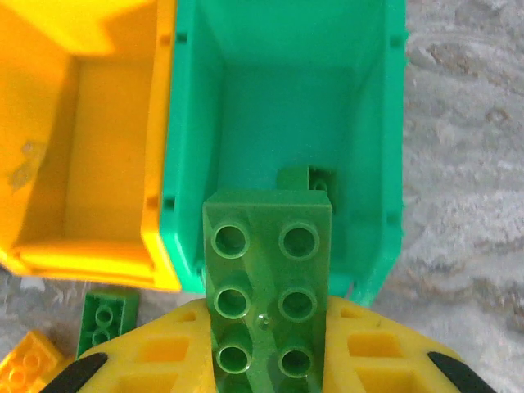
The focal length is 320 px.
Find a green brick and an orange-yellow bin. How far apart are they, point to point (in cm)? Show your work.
Green brick: at (268, 237), depth ≈ 7.6 cm
Orange-yellow bin: at (86, 63), depth ≈ 25.4 cm
Offset in the image plane ≈ 18.5 cm
Depth offset = 25.4 - 7.6 = 17.8 cm
Straight-line distance = sqrt(offset in the image plane^2 + depth offset^2) = sqrt(18.5^2 + 17.8^2) = 25.7 cm
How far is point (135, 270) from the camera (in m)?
0.20
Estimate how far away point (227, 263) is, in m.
0.08
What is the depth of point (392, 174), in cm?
15.7
